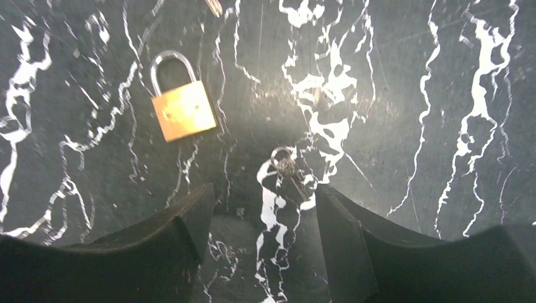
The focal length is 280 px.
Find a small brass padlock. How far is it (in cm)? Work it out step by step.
Location: (184, 112)
Edges: (163, 51), (191, 134)
Apparent size = √((191 − 163)² + (134 − 51)²) = 88 px
Actual size ≈ 6.2 cm
Distance = focal length × actual size / apparent size = 280 × 6.2 / 88 = 19.7 cm
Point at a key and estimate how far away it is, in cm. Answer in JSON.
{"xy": [289, 172], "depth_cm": 19.4}
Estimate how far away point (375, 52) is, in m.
0.18
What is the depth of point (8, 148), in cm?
19.8
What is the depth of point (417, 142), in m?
0.19
